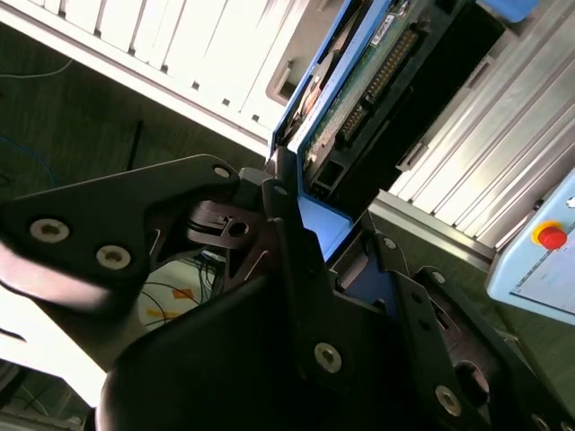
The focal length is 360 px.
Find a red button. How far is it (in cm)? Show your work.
Pixel: (550, 235)
Edge pixels: (544, 229), (561, 246)
Apparent size = sqrt((561 - 544)^2 + (246 - 229)^2) = 24 px
Real size: about 3.0 cm
Distance = focal length * real size / apparent size = 360 * 3.0 / 24 = 45.0 cm
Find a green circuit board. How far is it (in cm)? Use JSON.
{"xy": [364, 85], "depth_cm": 12.2}
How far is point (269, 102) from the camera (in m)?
0.43
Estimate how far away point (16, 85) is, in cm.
123.1
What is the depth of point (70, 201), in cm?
7.4
